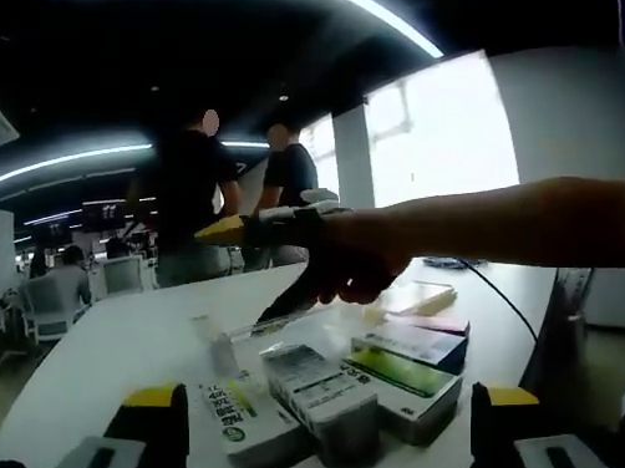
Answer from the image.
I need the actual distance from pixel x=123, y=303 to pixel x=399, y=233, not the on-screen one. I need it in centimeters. About 101.4 cm apart.
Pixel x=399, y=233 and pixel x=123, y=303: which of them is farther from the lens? I'd go with pixel x=123, y=303.
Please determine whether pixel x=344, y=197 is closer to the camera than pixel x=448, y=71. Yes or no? No
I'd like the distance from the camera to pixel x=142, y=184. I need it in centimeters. Depth: 106.5 cm.
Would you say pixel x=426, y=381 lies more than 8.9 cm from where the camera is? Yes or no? Yes
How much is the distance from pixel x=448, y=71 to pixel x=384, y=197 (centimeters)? 158.6 cm
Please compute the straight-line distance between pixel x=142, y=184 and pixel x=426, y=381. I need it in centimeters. Best guess: 132.7 cm.
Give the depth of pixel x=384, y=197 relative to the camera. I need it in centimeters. Around 284.4 cm.
